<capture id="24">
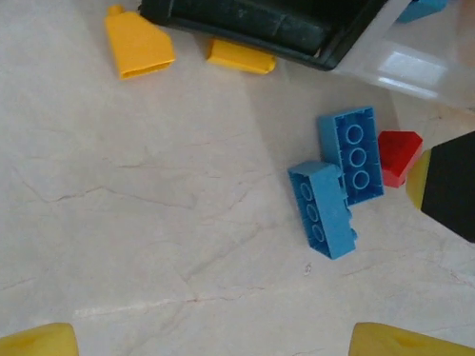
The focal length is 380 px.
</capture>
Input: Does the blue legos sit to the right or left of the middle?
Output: right
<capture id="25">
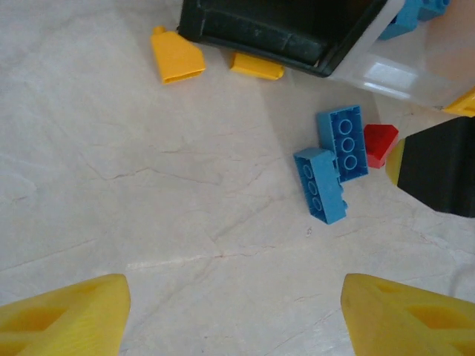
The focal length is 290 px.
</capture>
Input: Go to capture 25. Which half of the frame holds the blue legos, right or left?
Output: right
